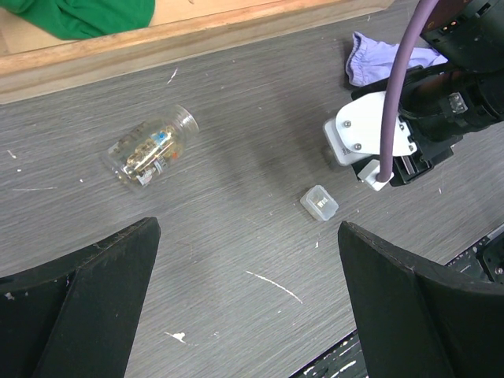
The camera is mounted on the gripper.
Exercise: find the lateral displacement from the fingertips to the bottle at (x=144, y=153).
Roughly 10.0 cm to the left.
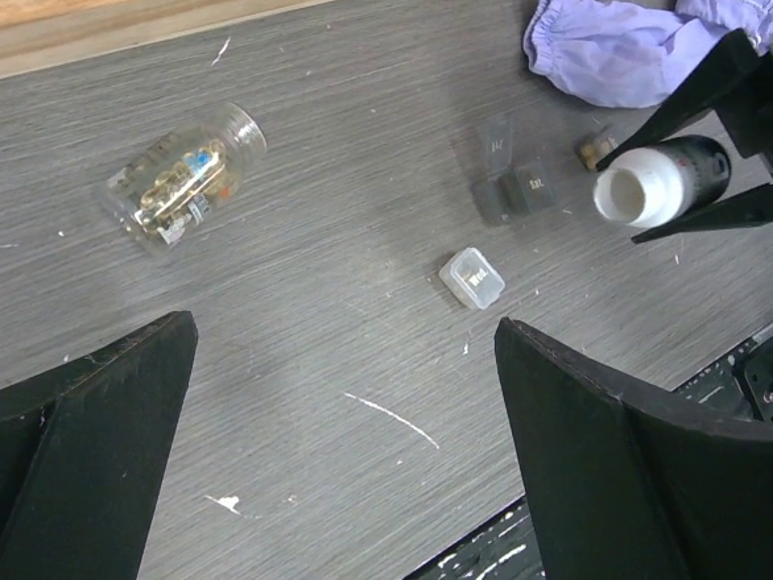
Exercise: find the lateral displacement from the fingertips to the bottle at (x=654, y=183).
Roughly 17.7 cm to the right.
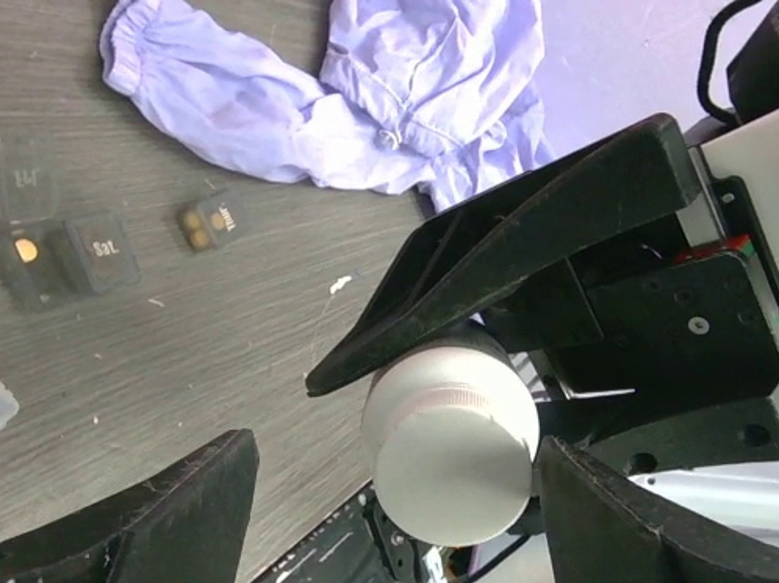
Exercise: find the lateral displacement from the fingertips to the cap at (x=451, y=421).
Roughly 1.3 cm to the right.
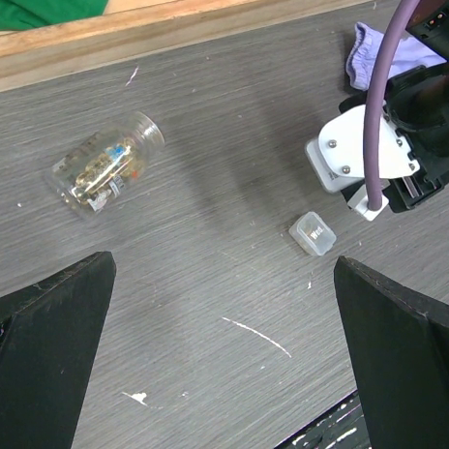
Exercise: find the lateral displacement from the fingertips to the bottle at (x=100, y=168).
Roughly 9.7 cm to the left.
